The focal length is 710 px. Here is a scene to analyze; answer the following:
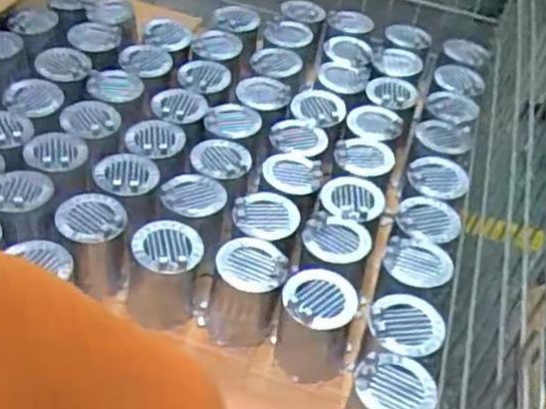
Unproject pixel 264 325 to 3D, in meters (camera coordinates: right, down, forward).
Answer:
(-0.011, 0.158, 0.931)

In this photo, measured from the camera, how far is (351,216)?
37.79 inches

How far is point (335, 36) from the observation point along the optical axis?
51.22 inches

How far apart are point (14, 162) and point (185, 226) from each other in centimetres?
26.2

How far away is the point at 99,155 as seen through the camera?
3.290ft

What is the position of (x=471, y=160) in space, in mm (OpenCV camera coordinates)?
(302, -67, 1103)

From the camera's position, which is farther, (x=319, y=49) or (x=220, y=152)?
(x=319, y=49)

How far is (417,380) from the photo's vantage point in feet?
2.562

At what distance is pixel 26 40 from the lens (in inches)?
45.57

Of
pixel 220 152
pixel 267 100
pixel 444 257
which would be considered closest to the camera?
pixel 444 257

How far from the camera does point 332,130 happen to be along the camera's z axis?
3.633 feet

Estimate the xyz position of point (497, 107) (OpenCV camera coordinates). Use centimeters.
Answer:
(33.3, -14.4, 107.5)

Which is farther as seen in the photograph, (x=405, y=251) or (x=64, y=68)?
(x=64, y=68)

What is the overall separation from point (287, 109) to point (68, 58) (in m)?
0.361

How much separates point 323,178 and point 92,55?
1.488 feet

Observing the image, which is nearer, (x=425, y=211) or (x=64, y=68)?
(x=425, y=211)

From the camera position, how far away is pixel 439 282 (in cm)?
88.2

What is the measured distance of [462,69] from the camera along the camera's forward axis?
4.169ft

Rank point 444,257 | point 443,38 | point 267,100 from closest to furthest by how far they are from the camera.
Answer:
point 444,257
point 267,100
point 443,38

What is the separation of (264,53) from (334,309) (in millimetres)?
573

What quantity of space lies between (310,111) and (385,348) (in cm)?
44.8

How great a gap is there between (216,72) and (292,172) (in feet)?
0.866

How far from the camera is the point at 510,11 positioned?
1.195 metres
